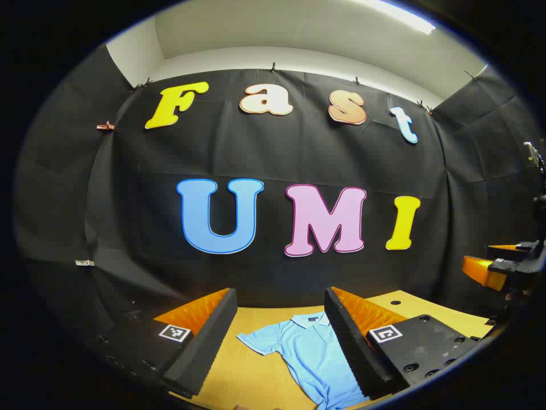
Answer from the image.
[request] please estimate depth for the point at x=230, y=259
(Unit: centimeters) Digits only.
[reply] 66.5
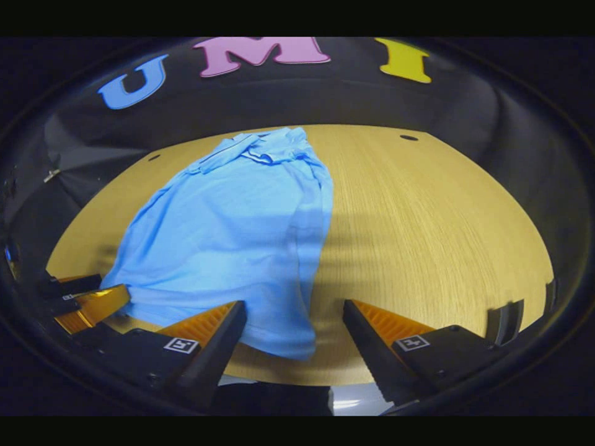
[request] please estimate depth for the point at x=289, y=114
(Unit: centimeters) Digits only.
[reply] 63.3
